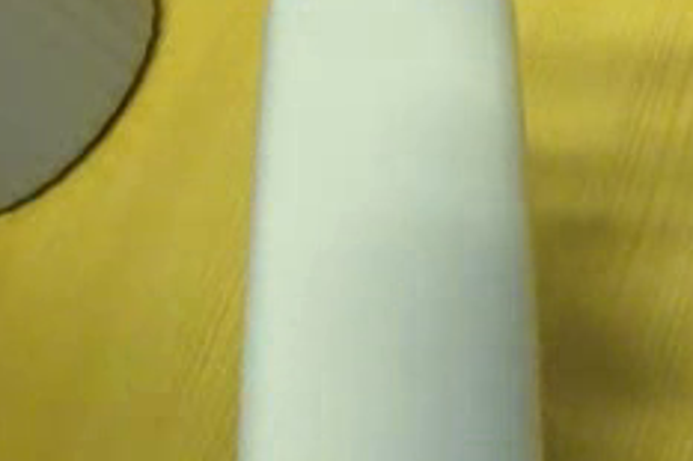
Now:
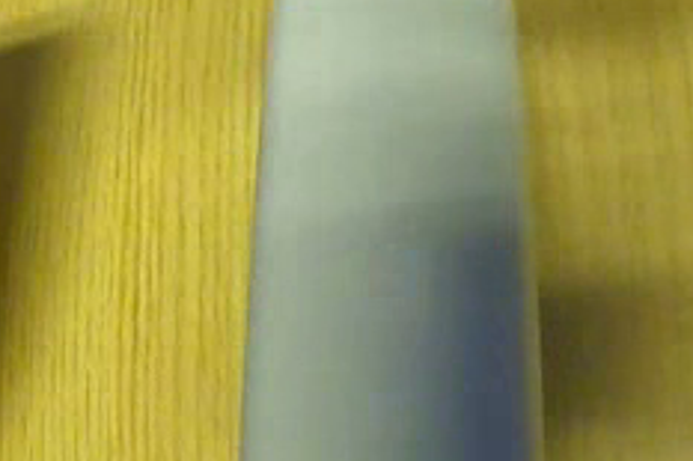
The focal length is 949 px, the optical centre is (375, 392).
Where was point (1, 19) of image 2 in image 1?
hidden
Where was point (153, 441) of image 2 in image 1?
out of view
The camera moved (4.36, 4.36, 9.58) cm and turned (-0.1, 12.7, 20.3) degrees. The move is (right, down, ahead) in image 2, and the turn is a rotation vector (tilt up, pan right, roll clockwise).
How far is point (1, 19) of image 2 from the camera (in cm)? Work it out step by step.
Same point in image 1: hidden, so can't triangulate
Estimated depth ≈ 22.9 cm
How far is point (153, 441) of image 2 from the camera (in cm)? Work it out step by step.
Same point in image 1: out of view, so can't triangulate
Estimated depth ≈ 19.7 cm
